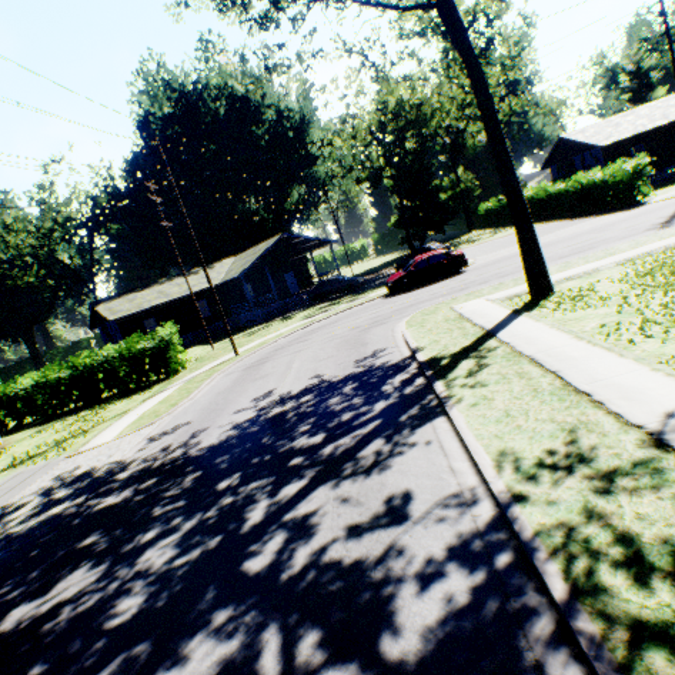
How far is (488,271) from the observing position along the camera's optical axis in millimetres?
24566

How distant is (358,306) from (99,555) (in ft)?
73.3

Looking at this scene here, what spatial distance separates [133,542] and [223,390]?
33.2 ft

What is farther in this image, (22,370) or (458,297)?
(22,370)

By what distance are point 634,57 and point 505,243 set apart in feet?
172

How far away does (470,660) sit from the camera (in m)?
4.05

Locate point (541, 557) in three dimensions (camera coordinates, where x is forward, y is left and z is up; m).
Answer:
(4.79, -2.03, -2.21)

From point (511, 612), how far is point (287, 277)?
144 ft

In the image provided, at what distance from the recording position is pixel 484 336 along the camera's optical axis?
13.0m

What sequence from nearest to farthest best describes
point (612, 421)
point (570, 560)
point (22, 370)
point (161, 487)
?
1. point (570, 560)
2. point (612, 421)
3. point (161, 487)
4. point (22, 370)

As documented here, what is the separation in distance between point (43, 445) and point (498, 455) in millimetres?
19187

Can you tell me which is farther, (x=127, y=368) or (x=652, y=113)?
(x=652, y=113)

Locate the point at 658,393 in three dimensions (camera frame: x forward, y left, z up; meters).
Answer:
(7.24, -4.74, -0.83)

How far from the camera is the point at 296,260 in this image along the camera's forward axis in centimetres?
4753

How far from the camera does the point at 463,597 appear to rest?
186 inches

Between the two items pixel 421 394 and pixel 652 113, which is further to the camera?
pixel 652 113

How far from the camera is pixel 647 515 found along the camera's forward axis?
493 centimetres

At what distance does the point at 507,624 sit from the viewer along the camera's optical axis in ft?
14.1

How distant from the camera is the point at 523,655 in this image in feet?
13.0

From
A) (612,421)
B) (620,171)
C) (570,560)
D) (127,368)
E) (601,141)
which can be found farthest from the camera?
(601,141)

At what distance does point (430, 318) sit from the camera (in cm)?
1755

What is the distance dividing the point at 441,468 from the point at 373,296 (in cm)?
2350

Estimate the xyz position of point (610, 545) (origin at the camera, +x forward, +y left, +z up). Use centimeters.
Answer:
(469, -263, -203)
